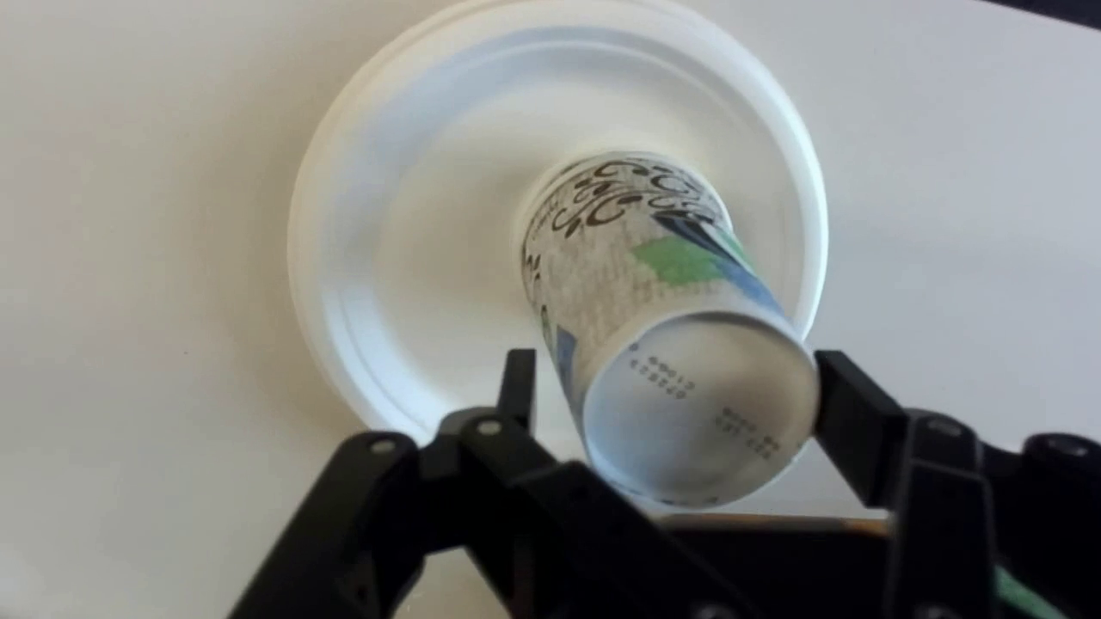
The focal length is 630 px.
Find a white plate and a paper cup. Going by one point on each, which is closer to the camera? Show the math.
White plate: at (518, 84), depth ≈ 24.9 cm
Paper cup: at (685, 368), depth ≈ 15.3 cm
Comparison: 15.3 < 24.9
Closer to the camera: paper cup
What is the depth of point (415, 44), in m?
0.231
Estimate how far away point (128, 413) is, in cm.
30.0
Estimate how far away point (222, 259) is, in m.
0.274
